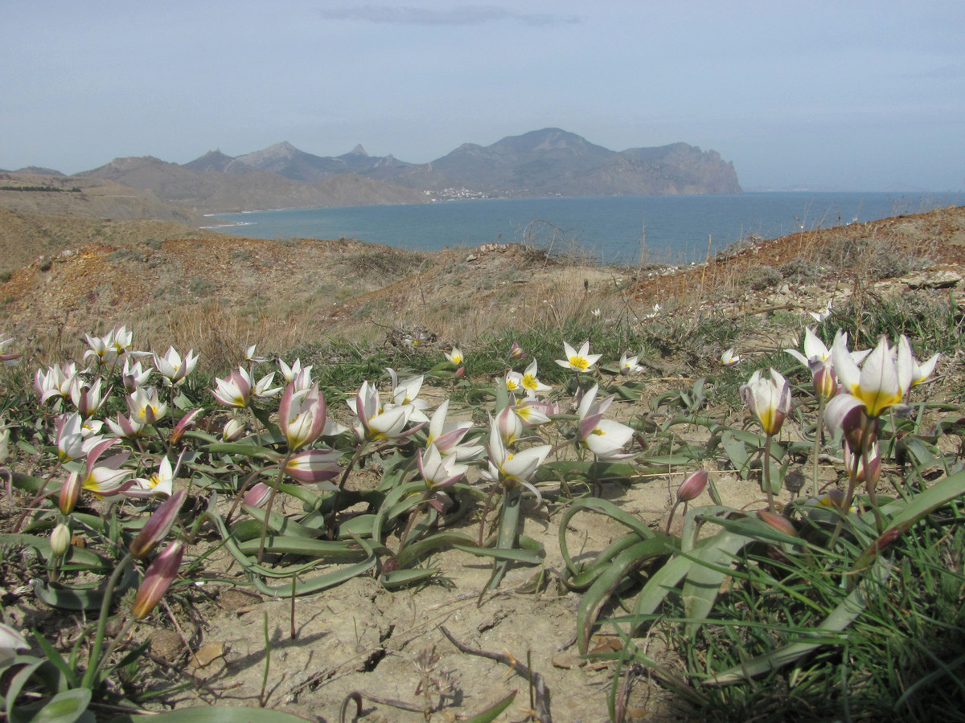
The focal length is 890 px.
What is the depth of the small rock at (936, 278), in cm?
365.3
